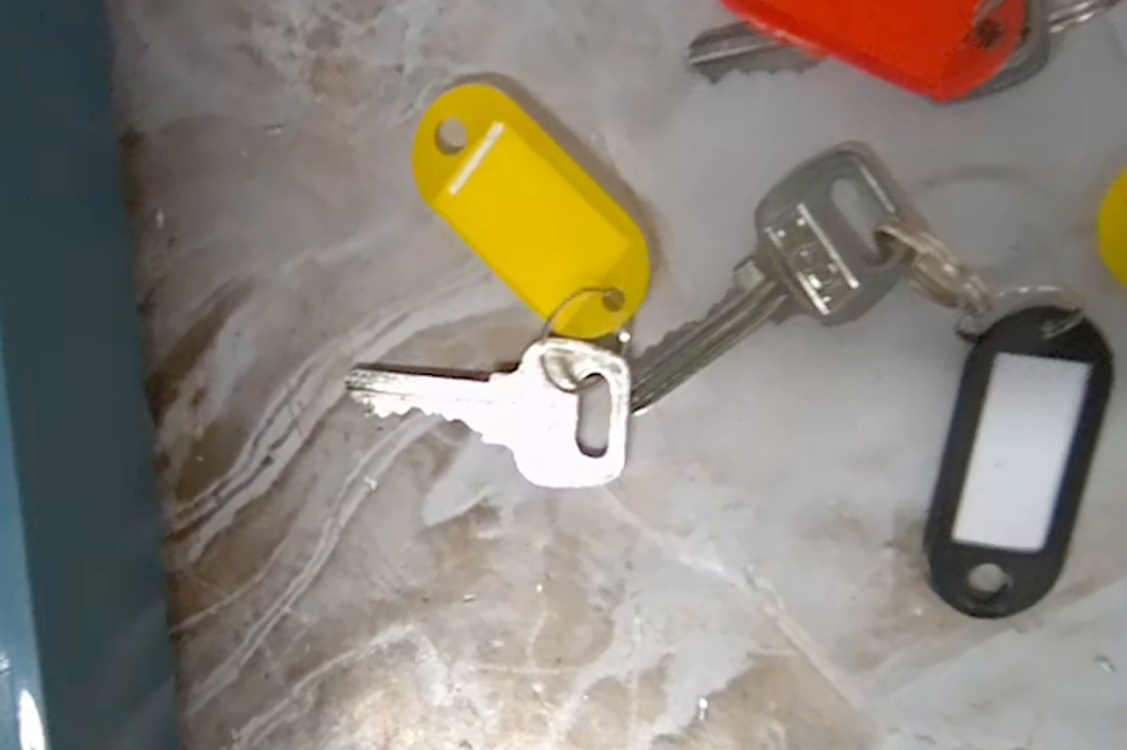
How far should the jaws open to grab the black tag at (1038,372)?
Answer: About 0.9 inches, judging by the image.
